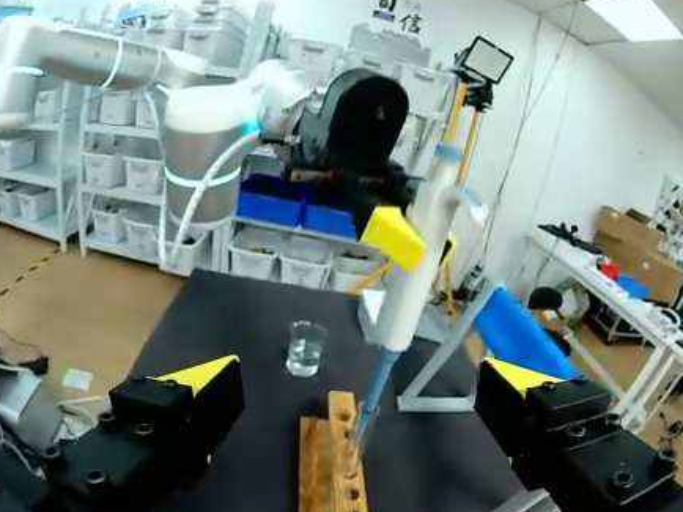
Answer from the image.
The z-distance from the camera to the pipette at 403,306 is 0.22 m.
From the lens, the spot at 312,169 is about 0.24 m away.
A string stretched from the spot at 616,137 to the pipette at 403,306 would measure 3.63 m.
